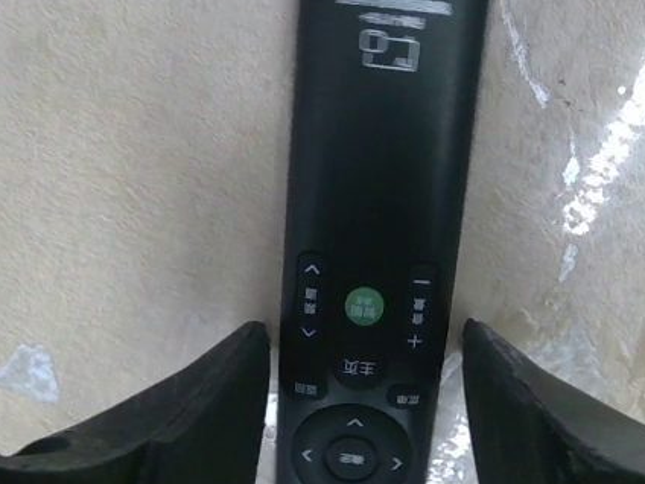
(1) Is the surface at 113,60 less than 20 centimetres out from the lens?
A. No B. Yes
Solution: B
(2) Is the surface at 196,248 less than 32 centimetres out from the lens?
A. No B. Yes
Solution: B
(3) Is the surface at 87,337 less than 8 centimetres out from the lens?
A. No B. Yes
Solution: A
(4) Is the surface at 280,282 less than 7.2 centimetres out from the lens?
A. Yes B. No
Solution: B
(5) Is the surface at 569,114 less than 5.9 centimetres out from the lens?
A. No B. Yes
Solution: A
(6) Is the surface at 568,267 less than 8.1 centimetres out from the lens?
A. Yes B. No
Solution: B
